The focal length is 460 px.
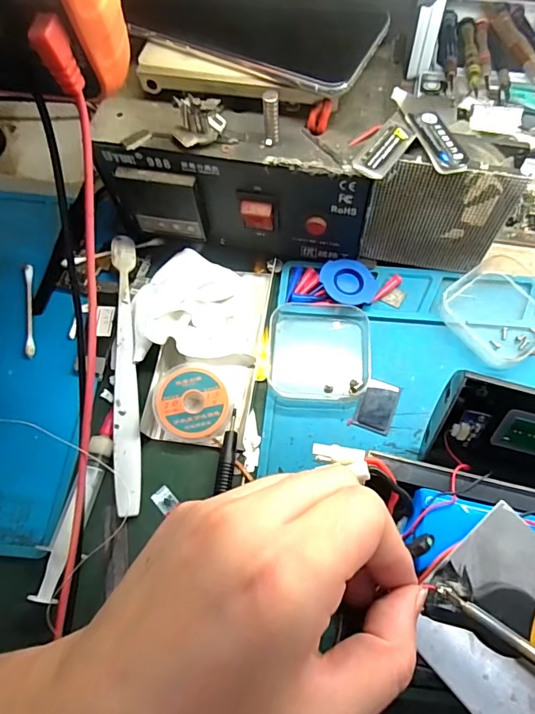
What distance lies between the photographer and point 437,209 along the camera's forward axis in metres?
0.264

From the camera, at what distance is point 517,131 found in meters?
0.361

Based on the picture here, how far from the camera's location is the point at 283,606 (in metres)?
0.120

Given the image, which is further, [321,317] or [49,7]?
[321,317]

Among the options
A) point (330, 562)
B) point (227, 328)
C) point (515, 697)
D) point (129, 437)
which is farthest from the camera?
point (227, 328)

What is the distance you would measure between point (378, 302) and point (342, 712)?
0.744 feet

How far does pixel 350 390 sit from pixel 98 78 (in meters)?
0.197

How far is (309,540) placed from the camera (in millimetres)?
133

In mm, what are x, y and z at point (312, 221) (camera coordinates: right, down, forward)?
(27, -80, 275)

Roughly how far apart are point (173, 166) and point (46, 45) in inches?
3.89

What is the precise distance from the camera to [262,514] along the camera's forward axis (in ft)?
0.466

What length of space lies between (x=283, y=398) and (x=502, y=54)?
35.1cm

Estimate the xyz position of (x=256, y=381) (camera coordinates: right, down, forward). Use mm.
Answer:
(-6, 16, 285)

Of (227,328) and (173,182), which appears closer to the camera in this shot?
(173,182)

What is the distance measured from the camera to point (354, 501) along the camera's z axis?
5.78 inches

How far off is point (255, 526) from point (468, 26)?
46.7 centimetres

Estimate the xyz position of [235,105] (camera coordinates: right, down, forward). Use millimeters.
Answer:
(-18, -143, 268)

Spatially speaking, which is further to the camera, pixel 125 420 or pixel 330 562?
pixel 125 420

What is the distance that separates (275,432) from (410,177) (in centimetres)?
16.1

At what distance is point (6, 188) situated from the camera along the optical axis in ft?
1.125

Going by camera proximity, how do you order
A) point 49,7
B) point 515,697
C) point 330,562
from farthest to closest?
point 515,697, point 49,7, point 330,562

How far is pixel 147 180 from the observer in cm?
27.0

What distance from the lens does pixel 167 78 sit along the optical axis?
0.262 m
